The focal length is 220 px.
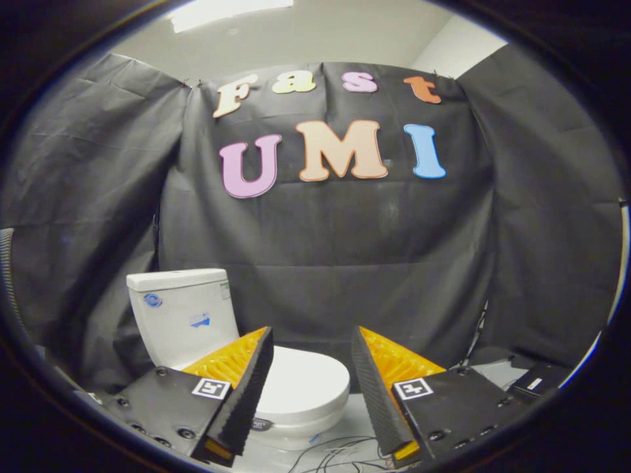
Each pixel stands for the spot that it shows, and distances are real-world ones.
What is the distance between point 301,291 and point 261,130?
2.617 ft

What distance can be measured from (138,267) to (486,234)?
59.41 inches

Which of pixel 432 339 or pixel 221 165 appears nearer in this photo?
pixel 432 339

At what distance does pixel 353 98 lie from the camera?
0.77 m

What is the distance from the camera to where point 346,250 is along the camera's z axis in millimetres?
780

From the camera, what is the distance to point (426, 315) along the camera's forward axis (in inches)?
28.60

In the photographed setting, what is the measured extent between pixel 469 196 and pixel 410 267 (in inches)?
16.99

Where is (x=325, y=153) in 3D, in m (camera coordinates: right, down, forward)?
(0.038, -0.370, 0.779)

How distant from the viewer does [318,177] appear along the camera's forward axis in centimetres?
78.3

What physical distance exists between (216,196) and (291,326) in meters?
0.70

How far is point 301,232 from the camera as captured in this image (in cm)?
80.1

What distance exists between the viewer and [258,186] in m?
0.82

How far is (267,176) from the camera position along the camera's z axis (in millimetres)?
817

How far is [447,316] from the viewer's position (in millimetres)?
693

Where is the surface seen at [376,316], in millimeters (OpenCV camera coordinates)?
(240, 359, 762)

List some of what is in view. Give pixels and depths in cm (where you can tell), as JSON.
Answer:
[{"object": "small square marker", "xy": [210, 387]}, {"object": "toilet tank", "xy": [183, 315], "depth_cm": 49.2}]
